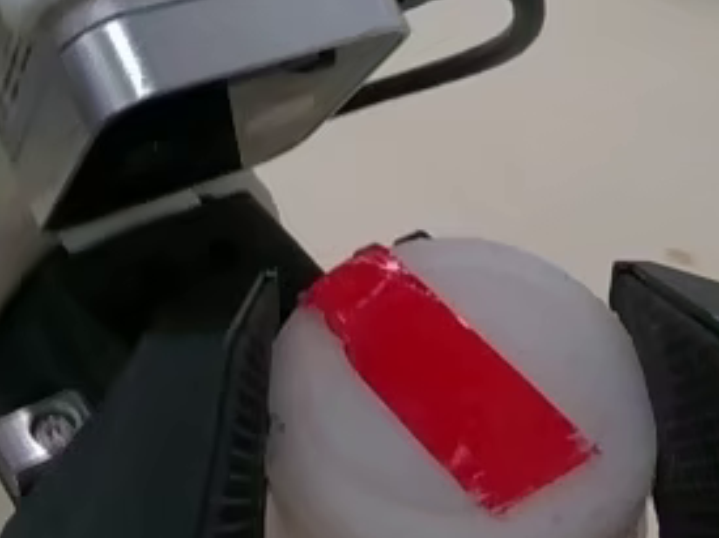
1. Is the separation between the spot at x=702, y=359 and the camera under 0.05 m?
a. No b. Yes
a. No
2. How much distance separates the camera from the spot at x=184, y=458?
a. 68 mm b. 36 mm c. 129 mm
a. 68 mm
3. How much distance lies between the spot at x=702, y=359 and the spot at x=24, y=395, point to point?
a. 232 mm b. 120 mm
b. 120 mm
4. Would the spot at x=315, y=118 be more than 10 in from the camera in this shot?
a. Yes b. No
b. No
